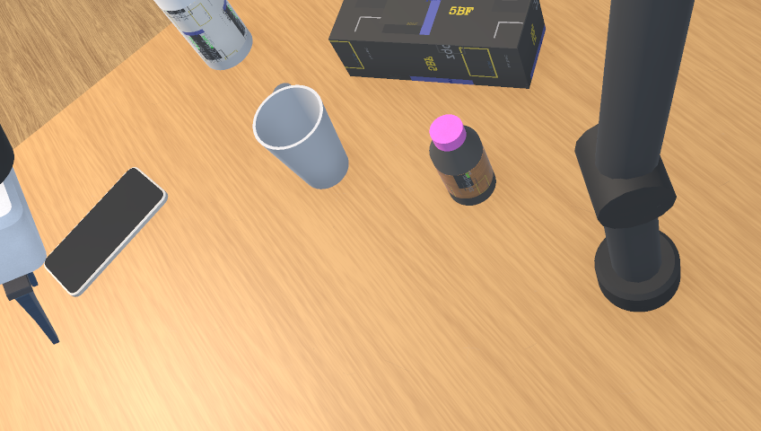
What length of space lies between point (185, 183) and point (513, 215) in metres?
0.378

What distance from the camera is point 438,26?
0.814 m

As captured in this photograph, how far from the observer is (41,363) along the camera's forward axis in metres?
0.870

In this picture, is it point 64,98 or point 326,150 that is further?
point 64,98

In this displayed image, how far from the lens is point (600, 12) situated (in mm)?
841

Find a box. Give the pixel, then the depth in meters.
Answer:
[441,40], 0.804 meters

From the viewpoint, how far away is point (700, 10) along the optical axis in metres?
0.804

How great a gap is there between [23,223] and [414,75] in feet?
1.620

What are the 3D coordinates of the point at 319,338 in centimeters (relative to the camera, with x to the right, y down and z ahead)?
(-5.8, 11.7, 77.6)

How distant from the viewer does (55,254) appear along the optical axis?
0.923 meters

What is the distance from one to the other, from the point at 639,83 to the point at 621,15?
1.89 inches

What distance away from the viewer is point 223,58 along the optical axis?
3.159 feet

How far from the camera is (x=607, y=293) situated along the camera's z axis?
68.1cm

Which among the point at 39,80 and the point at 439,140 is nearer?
the point at 439,140

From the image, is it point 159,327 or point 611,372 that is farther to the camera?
point 159,327

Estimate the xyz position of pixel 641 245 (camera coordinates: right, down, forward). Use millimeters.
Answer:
(193, 22, 607)

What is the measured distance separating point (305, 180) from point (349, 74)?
144 millimetres

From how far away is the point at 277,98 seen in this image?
31.70 inches

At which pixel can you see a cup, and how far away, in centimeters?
[293, 125], 83.6 centimeters
